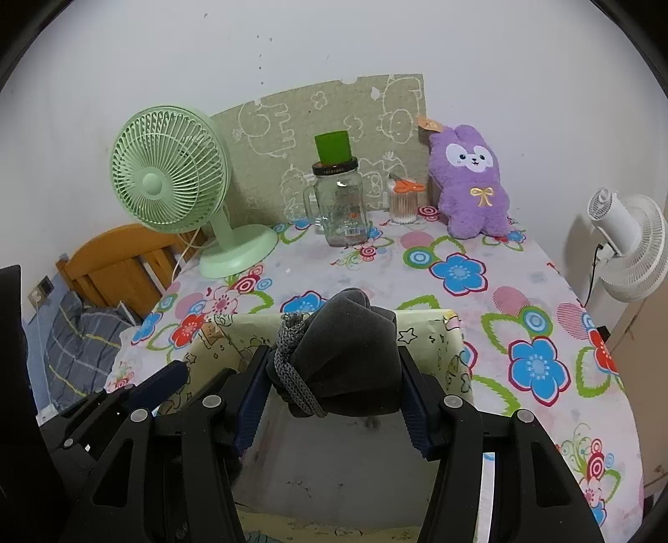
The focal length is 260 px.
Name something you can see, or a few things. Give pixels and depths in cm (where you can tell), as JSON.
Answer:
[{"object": "white fan", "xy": [626, 247]}, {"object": "wooden chair", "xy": [121, 262], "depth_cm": 63.6}, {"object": "floral tablecloth", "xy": [459, 272], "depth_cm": 32.4}, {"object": "purple plush rabbit", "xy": [471, 183], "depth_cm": 34.7}, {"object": "green desk fan", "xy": [175, 188], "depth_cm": 29.1}, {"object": "braided cord", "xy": [296, 380]}]

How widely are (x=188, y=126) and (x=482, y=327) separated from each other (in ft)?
1.428

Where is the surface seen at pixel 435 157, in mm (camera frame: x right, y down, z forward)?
(181, -225, 383)

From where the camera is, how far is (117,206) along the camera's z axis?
531 mm

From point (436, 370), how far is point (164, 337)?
0.380 metres

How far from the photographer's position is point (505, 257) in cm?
32.8

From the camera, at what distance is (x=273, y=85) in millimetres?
370

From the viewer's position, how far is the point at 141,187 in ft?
0.903

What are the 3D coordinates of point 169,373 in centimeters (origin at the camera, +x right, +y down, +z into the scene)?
(-10.6, 5.7, 13.6)

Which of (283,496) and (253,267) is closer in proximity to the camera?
(283,496)

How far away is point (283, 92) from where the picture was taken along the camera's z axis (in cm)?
38.1

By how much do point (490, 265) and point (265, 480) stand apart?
0.377 m

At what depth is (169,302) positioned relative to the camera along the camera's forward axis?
1.341 feet

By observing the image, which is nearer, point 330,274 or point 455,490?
point 455,490

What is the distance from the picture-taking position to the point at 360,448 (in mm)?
178

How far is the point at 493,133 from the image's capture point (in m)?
0.380

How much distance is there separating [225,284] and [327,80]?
41.6 centimetres

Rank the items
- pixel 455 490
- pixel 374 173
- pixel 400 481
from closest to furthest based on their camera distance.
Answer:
1. pixel 455 490
2. pixel 400 481
3. pixel 374 173
